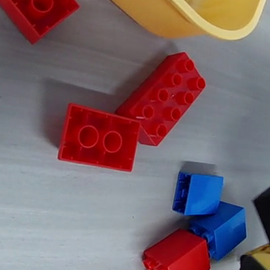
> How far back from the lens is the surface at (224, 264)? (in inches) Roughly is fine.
11 inches.
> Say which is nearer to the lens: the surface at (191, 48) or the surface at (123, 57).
The surface at (123, 57).
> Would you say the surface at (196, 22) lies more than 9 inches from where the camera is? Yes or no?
No.
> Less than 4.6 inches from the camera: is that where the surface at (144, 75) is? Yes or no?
No.
